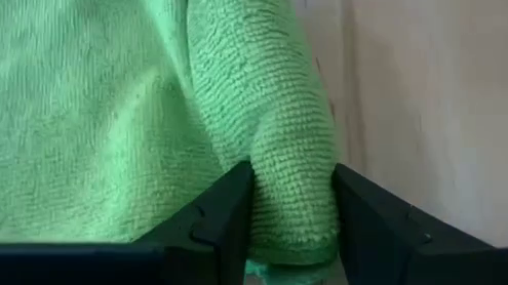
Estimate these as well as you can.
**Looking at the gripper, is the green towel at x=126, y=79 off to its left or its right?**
left

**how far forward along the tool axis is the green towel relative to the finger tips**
3.8 cm

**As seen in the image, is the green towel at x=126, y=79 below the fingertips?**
no

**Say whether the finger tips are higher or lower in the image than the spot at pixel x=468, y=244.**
higher

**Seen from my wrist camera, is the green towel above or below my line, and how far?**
up: 2.5 cm

